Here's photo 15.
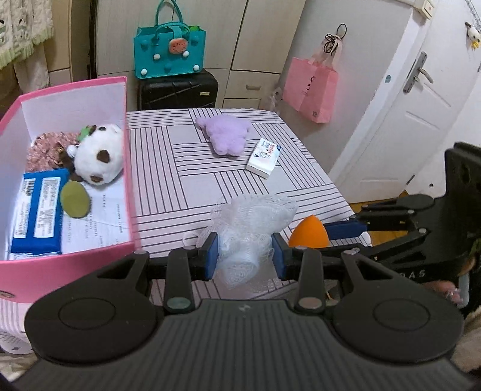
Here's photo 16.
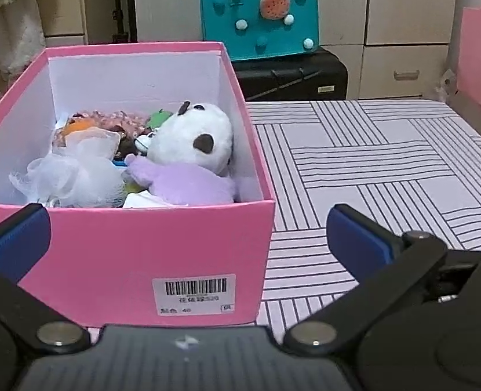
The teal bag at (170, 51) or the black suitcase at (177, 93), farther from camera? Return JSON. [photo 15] {"value": "black suitcase"}
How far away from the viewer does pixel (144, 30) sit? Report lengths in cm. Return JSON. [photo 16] {"value_cm": 112.2}
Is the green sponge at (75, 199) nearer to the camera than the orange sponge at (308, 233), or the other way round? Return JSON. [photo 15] {"value": "orange sponge"}
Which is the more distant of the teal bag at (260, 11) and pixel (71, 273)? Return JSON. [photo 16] {"value": "teal bag at (260, 11)"}
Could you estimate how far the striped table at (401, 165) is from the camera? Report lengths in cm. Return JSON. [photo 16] {"value_cm": 46.4}
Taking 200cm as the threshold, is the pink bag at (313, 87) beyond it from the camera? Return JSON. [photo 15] {"value": false}
